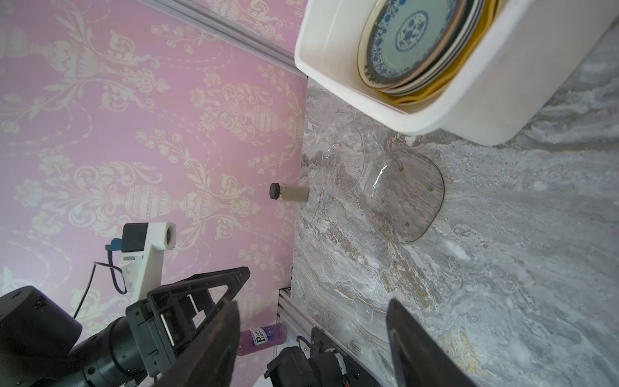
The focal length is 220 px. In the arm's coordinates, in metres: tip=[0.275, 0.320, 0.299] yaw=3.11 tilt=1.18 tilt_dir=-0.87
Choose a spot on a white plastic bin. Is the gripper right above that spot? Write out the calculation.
White plastic bin: pixel (542, 35)
Spot straight below the gripper: (527, 278)
Error right in the picture ≈ 0.077 m
Error up in the picture ≈ 0.171 m
Picture right, in the arm's axes = (cos(yaw), sin(yaw)) = (cos(3.11), sin(3.11)) = (-1.000, 0.032)
Picture up, in the arm's axes = (-sin(yaw), cos(yaw)) = (-0.032, -1.000)
Move = error right × picture right + error up × picture up = 0.077 × (-1.000, 0.032) + 0.171 × (-0.032, -1.000) = (-0.082, -0.169) m
New position = tip + move = (0.275, 0.320) + (-0.082, -0.169) = (0.193, 0.151) m
Length of the move = √((-0.082)² + (-0.169)²) = 0.188 m
Lined up (within 0.02 m)? 0.188 ≥ 0.02, so no
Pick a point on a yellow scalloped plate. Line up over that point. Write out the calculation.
Yellow scalloped plate: pixel (409, 100)
Spot straight below the gripper: (527, 278)
Error right in the picture ≈ -0.075 m
Error up in the picture ≈ 0.245 m
Picture right, in the arm's axes = (cos(yaw), sin(yaw)) = (cos(3.11), sin(3.11)) = (-1.000, 0.032)
Picture up, in the arm's axes = (-sin(yaw), cos(yaw)) = (-0.032, -1.000)
Move = error right × picture right + error up × picture up = -0.075 × (-1.000, 0.032) + 0.245 × (-0.032, -1.000) = (0.067, -0.247) m
New position = tip + move = (0.275, 0.320) + (0.067, -0.247) = (0.342, 0.073) m
Length of the move = √(0.067² + (-0.247)²) = 0.256 m
Lined up already (within 0.02 m)? 0.256 ≥ 0.02, so no
